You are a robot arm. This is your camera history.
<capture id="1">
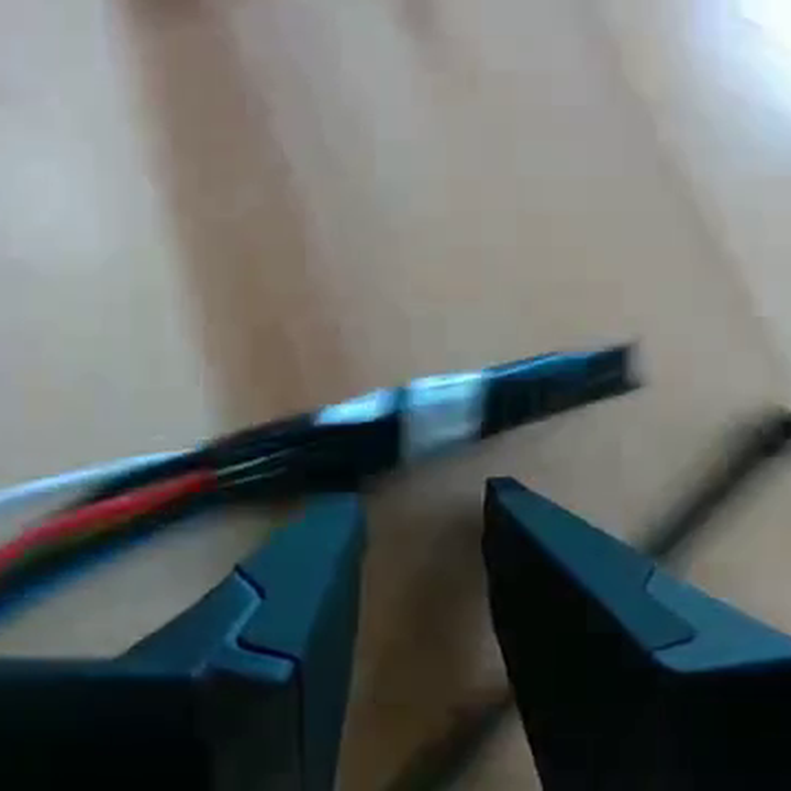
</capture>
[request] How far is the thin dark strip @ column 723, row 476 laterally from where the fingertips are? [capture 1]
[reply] 4.0 cm right
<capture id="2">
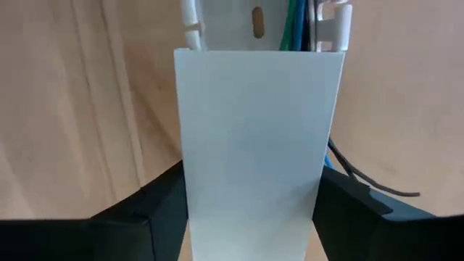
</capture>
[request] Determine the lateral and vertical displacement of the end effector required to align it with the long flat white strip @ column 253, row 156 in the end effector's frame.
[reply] 0.3 cm left; 1.9 cm up
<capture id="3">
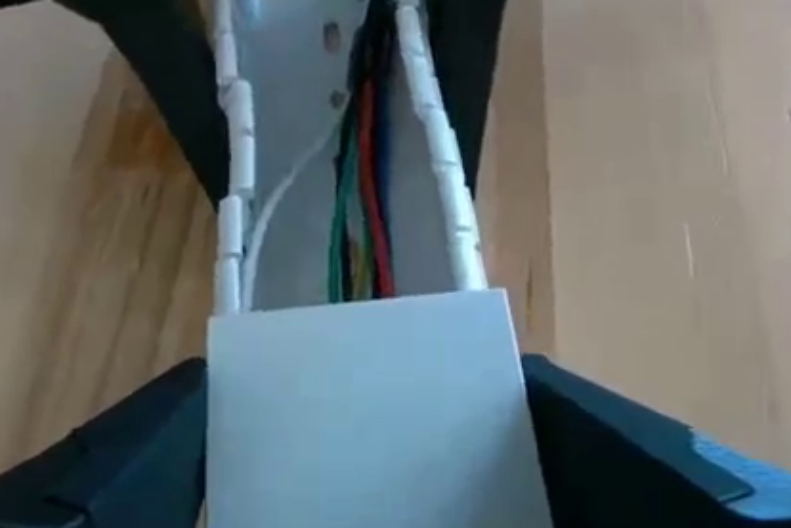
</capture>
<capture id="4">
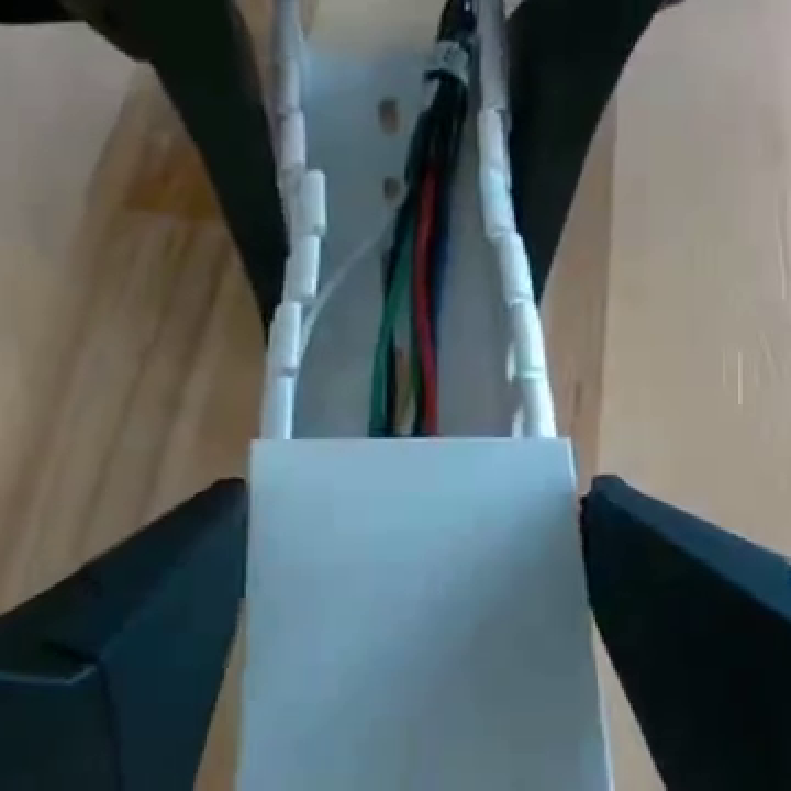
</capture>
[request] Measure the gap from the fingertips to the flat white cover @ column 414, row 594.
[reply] 1.7 cm
